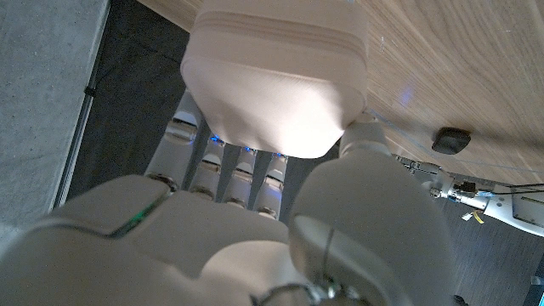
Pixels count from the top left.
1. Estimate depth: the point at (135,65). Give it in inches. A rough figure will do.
26 in
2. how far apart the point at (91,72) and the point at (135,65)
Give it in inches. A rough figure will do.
6 in
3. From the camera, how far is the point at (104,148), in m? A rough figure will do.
0.72 m
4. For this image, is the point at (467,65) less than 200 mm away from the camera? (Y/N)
N
